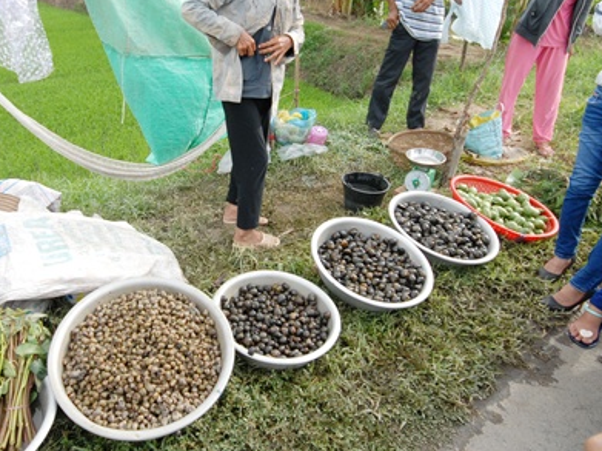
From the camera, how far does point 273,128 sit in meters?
4.19

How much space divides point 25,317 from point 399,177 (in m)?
3.01

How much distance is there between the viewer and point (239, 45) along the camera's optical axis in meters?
2.41

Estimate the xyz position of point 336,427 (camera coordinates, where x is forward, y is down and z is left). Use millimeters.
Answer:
(2136, 808, -128)

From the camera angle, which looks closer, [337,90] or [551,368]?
[551,368]

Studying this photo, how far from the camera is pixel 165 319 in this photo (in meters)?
2.13

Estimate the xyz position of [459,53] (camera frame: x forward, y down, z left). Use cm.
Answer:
(791, -270, -242)

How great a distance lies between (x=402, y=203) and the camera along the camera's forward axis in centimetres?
332

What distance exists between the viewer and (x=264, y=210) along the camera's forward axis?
3593 mm

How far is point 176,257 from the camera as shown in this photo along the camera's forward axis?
2.93 metres

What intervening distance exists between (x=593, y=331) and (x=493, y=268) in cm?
58

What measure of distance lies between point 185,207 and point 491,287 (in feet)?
6.66

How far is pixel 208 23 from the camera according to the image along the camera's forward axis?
2.35 m

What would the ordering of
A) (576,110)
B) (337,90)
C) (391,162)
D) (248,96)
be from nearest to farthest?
(248,96)
(391,162)
(576,110)
(337,90)

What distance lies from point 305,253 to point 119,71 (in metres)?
1.69

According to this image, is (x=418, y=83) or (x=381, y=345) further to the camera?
(x=418, y=83)

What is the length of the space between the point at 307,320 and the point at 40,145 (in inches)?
143

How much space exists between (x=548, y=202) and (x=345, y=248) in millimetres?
1880

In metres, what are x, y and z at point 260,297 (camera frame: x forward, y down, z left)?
(2.48, 0.35, 0.21)

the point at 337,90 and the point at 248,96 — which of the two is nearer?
the point at 248,96

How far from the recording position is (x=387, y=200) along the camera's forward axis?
148 inches

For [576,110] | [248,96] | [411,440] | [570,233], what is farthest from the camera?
[576,110]

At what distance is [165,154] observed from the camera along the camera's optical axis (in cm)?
351
